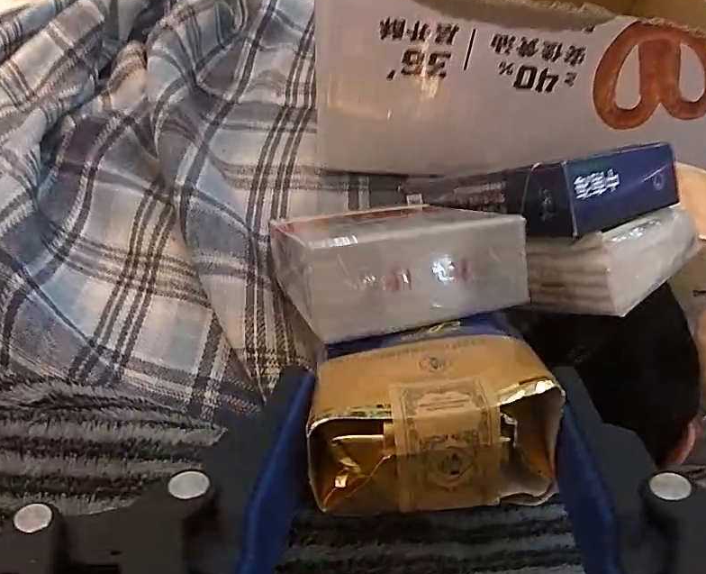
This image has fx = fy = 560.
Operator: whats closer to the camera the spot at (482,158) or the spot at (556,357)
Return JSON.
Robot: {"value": "spot at (556,357)"}
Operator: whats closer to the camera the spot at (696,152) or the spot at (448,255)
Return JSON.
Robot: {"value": "spot at (448,255)"}
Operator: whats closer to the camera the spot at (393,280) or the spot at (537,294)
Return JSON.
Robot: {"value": "spot at (393,280)"}
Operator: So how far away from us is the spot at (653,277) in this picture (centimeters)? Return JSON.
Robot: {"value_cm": 14.6}
